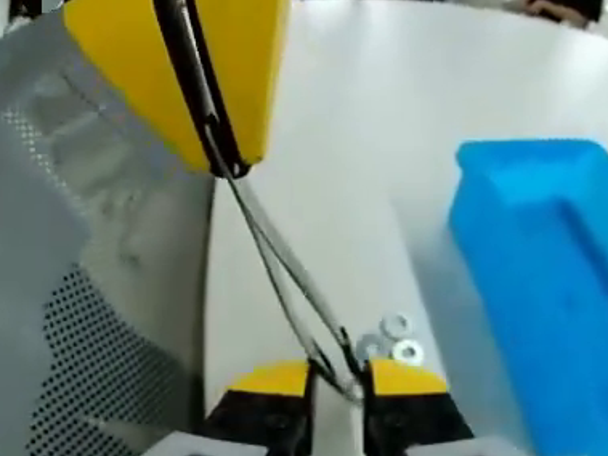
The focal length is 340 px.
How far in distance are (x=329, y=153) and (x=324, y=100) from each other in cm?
7.9

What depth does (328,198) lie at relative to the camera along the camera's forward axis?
21.5 cm

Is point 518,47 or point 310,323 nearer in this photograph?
point 310,323

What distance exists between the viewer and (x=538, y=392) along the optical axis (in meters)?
0.108

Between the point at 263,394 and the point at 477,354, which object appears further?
the point at 477,354

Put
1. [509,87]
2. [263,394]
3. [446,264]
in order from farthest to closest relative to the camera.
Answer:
[509,87], [446,264], [263,394]

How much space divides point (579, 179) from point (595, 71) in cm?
44.9

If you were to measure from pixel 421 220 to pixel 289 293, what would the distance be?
92mm

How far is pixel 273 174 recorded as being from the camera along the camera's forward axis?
0.231 metres

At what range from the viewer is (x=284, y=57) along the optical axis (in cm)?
36.7

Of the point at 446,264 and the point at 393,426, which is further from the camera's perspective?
the point at 446,264

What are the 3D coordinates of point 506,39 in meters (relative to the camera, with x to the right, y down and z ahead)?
(0.341, -0.316, 0.436)

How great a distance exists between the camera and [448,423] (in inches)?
2.53

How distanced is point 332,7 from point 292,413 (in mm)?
639

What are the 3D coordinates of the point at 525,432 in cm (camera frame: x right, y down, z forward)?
(9.9, 10.0, 11.3)

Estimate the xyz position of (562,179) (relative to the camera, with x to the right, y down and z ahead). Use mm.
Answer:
(175, -29, 181)

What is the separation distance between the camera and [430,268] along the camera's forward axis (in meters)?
0.177

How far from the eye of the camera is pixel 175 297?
0.586 feet

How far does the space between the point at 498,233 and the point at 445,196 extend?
7.8 centimetres

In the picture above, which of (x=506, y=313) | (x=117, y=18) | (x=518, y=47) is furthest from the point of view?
(x=518, y=47)

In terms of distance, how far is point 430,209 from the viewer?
205 mm

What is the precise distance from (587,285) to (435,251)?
10.5 centimetres

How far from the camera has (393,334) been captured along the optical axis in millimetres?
155
